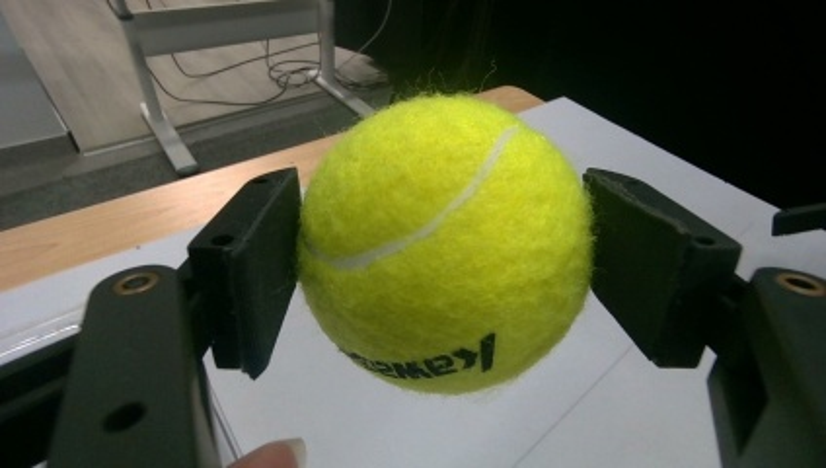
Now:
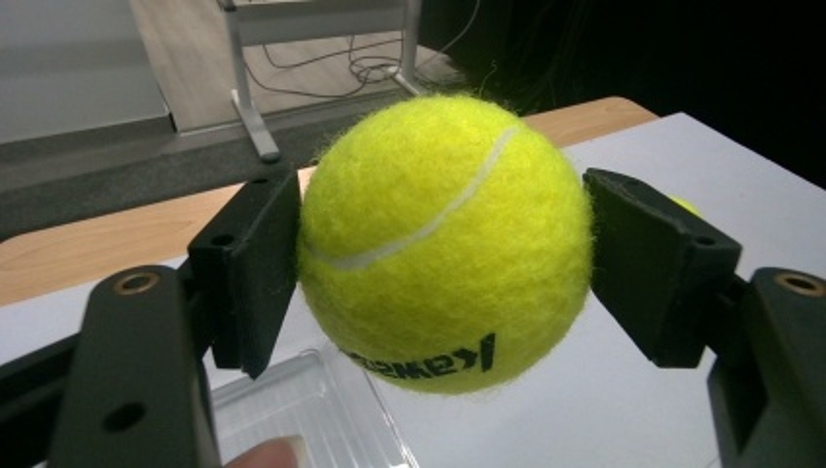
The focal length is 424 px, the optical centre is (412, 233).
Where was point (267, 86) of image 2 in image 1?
[181, 97]
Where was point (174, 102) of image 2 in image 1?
[74, 120]
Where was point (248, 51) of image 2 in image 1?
[155, 61]
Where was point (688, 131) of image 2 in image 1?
[570, 114]
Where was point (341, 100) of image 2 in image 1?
[261, 107]
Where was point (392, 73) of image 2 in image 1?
[313, 76]
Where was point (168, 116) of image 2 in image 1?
[67, 135]
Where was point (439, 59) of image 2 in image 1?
[358, 59]
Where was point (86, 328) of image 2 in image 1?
on the gripper
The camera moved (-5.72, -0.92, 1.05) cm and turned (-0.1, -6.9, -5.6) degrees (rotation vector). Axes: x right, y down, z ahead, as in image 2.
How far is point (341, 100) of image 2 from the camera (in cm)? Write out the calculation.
Match in image 1: (261, 107)
Lens distortion: small
Corrected for the turn = (261, 107) rotated by (0.1, 6.9, 5.6) degrees = (329, 99)
Shift in x = 329 - 341 = -12 px
Pixels from centre = 329 - 412 = -83 px
Depth = (focal length * move right - pixels from centre * move ahead) / shift = (424 * (-5.72) - (-83) * 1.05) / (-12) = (-2425.28 - (-87.15)) / (-12) = -2338.13 / (-12) = 194.8 cm
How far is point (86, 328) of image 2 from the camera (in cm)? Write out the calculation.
Match in image 1: it moves with the camera, so can't triangulate
Estimated depth: about 6.2 cm
